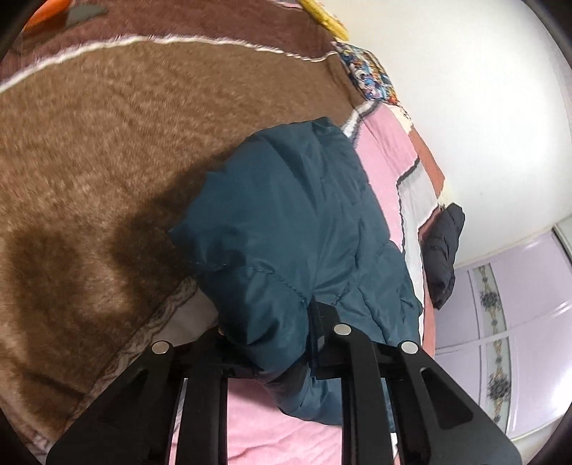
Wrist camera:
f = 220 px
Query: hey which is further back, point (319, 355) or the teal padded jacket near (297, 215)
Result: The teal padded jacket near (297, 215), it's more distant.
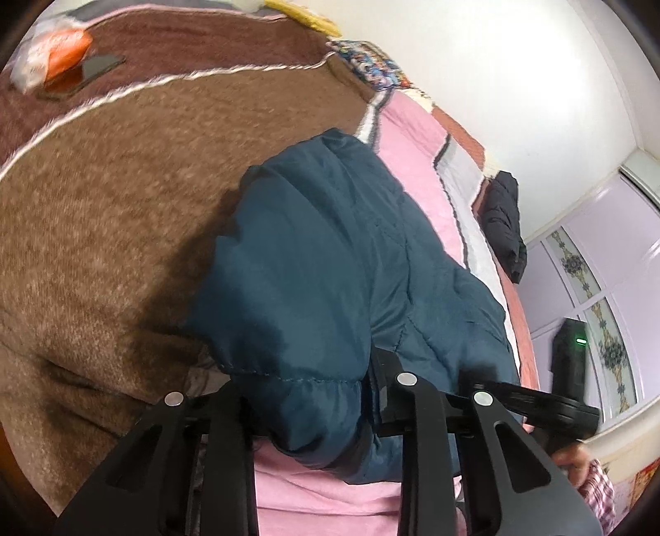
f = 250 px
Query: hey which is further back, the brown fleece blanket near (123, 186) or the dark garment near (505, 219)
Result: The dark garment, it's more distant.
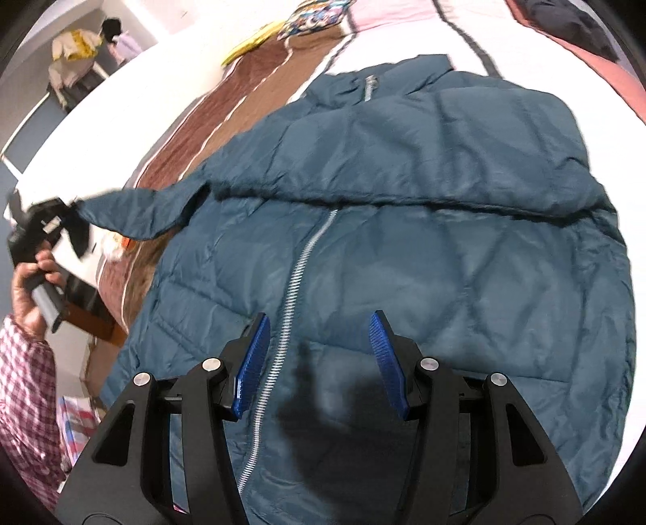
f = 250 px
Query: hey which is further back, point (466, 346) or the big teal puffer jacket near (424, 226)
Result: The big teal puffer jacket near (424, 226), it's more distant.
